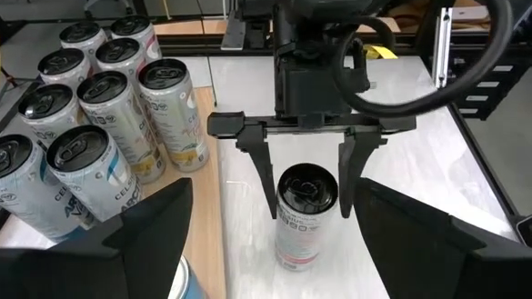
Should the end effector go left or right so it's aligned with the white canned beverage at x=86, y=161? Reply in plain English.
With respect to the fingers, the white canned beverage at x=86, y=161 is located on the left.
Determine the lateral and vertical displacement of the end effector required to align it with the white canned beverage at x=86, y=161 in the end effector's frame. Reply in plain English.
The in-plane displacement from the gripper axis to the white canned beverage at x=86, y=161 amounts to 14.4 cm left and 4.8 cm down.
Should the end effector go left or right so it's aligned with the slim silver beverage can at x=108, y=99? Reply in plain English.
With respect to the fingers, the slim silver beverage can at x=108, y=99 is located on the left.
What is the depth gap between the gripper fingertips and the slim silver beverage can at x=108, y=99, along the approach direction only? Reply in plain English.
The fingertips would draw even with the slim silver beverage can at x=108, y=99 after a forward move of 19.8 cm.
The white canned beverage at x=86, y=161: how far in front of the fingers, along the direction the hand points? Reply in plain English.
Ignoring sideways offset, the white canned beverage at x=86, y=161 is ahead of the fingertips along the approach axis by 13.0 cm.
